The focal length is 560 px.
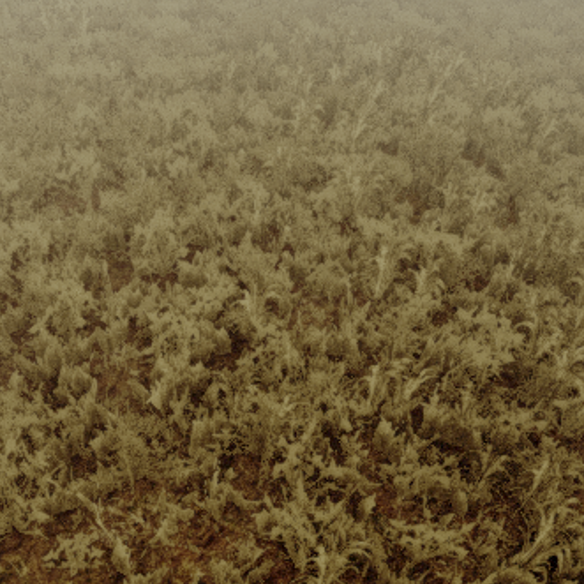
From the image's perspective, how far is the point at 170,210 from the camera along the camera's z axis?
5520 millimetres

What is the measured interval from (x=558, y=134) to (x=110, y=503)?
7644mm

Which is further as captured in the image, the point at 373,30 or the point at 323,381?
the point at 373,30

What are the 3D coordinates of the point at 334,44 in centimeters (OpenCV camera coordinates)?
(73, -426, 927)

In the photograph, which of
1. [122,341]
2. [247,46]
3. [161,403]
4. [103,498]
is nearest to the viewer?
[103,498]

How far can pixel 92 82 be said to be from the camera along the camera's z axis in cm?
721

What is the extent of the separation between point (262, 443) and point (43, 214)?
3.60m

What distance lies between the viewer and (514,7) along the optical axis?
468 inches

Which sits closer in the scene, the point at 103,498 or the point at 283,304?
the point at 103,498

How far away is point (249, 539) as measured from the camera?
4085 mm

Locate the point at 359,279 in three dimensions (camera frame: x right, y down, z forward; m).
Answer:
(0.70, -0.15, 5.83)

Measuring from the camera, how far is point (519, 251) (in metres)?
5.56

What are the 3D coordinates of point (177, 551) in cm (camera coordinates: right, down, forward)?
(-76, 170, 399)

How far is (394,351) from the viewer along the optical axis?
16.7ft

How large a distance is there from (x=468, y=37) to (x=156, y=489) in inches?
369

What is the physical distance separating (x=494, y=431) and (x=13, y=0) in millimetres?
10213

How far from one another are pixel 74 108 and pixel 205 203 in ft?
9.16

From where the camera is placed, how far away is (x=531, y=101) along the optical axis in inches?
324

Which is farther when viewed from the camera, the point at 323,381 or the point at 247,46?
the point at 247,46

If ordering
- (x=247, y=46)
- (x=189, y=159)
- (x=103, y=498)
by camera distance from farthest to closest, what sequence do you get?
(x=247, y=46) → (x=189, y=159) → (x=103, y=498)

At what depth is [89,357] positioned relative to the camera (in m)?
4.97

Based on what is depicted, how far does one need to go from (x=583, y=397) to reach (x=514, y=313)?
943mm

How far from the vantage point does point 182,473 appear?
4258 millimetres
